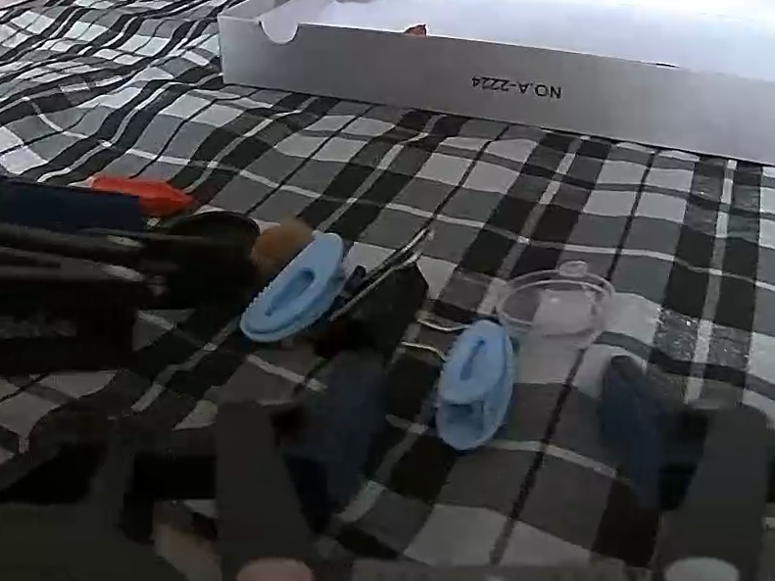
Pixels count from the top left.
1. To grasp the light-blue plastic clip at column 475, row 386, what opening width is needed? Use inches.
0.7
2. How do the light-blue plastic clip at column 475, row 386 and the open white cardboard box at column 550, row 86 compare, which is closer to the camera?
light-blue plastic clip
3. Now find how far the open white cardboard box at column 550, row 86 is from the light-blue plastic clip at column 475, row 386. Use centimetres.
15.7
